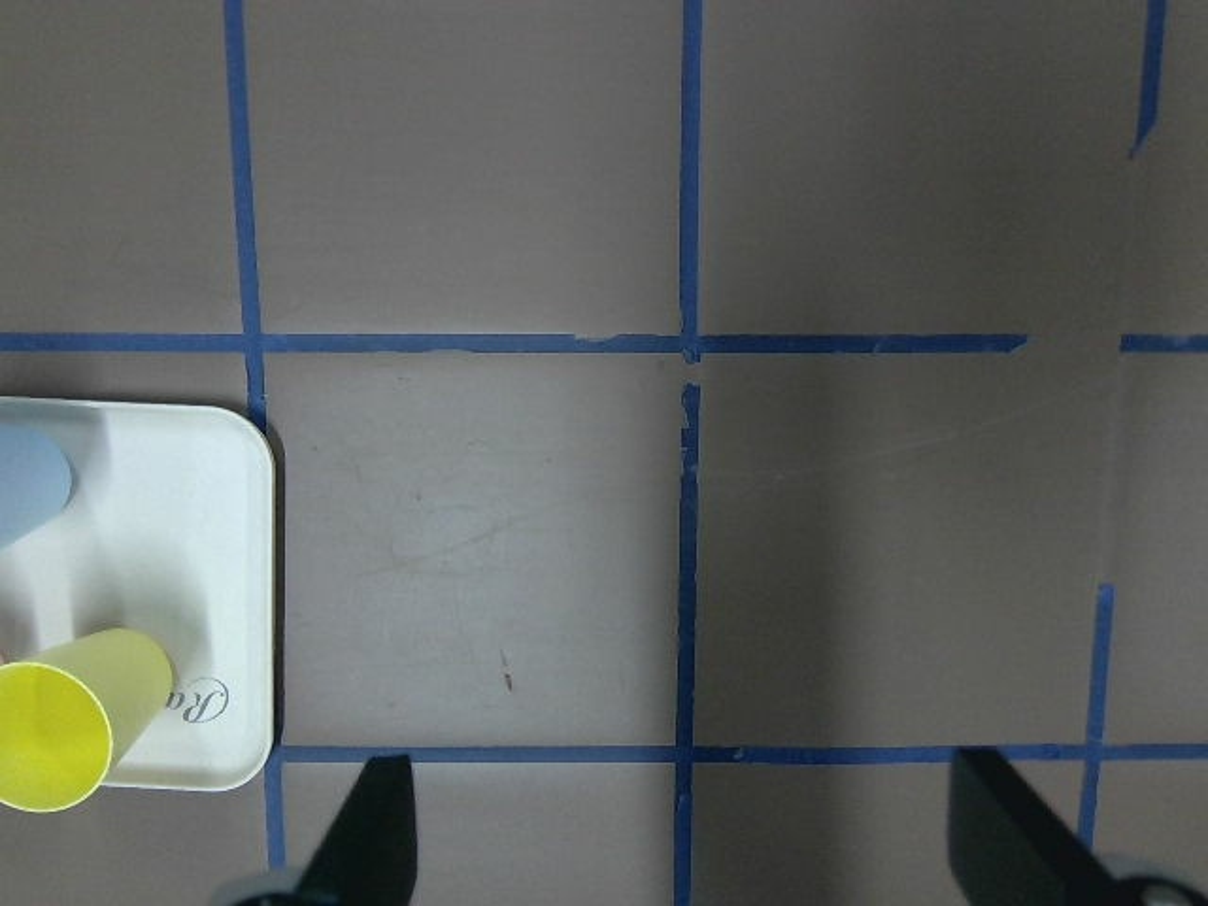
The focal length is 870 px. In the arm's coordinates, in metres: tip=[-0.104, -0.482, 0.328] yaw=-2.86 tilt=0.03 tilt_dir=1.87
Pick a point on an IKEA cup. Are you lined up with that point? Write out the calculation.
IKEA cup: at (51, 737)
Going straight down, the gripper lands at: (631, 479)
Gap right in the picture ≈ -0.312 m
Gap up in the picture ≈ -0.132 m
Picture right, in the arm's axes = (cos(yaw), sin(yaw)) = (cos(-2.86), sin(-2.86)) = (-0.961, -0.278)
Picture up, in the arm's axes = (-sin(yaw), cos(yaw)) = (0.278, -0.961)
Move = gap right · picture right + gap up · picture up = -0.312 · (-0.961, -0.278) + (-0.132) · (0.278, -0.961) = (0.263, 0.214) m
New position = tip + move = (-0.104, -0.482) + (0.263, 0.214) = (0.159, -0.268) m
Distance to move = √(0.263² + 0.214²) = 0.339 m
Lined up (within 0.02 m)? 0.339 ≥ 0.02, so no
